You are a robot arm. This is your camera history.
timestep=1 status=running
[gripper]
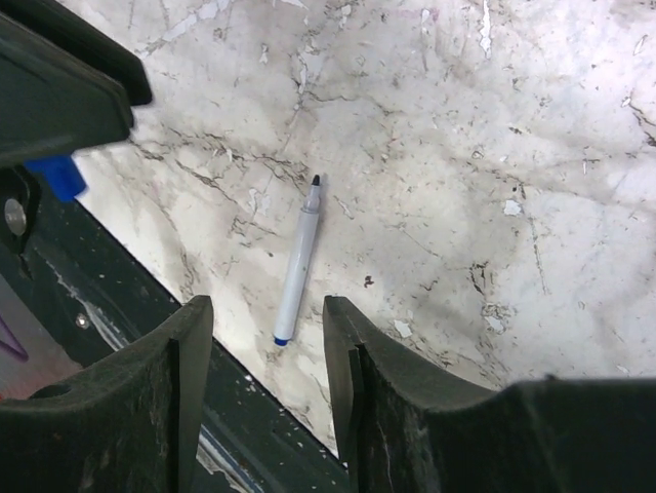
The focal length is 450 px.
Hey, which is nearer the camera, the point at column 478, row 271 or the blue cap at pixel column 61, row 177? The blue cap at pixel column 61, row 177
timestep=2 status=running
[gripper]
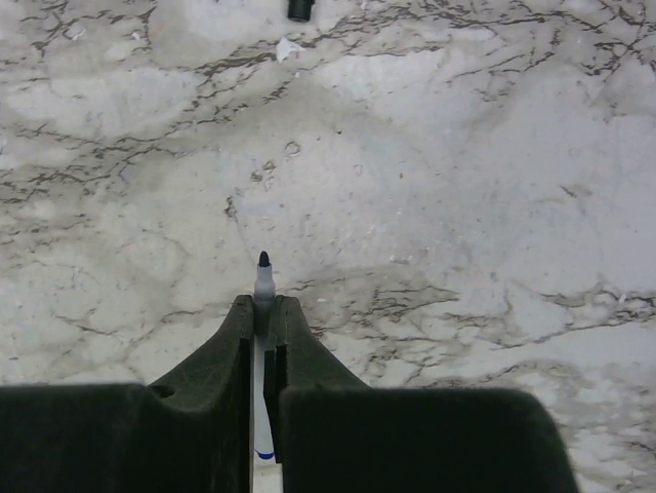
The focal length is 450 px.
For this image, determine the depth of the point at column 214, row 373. Roughly 8.1 cm
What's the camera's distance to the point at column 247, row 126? Roughly 17.6 cm
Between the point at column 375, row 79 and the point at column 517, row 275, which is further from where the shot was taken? The point at column 517, row 275
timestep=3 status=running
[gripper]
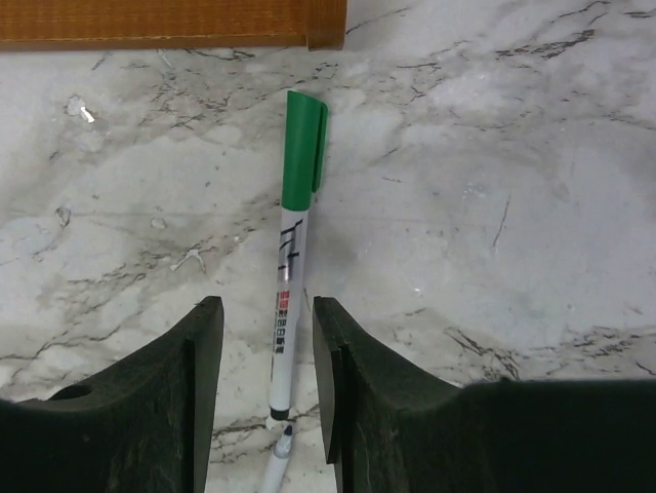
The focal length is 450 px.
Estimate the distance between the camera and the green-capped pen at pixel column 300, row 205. Roughly 16.3 cm
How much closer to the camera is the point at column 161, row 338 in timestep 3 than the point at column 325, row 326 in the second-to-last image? 10.6 cm
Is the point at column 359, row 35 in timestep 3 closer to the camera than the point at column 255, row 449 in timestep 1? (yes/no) Yes
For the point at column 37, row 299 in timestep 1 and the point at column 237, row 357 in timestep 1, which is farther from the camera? The point at column 37, row 299 in timestep 1
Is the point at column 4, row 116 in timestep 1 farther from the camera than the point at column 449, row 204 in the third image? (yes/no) No
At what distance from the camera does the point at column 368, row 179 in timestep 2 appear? Roughly 18.8 cm
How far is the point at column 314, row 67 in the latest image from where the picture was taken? Roughly 15.6 cm
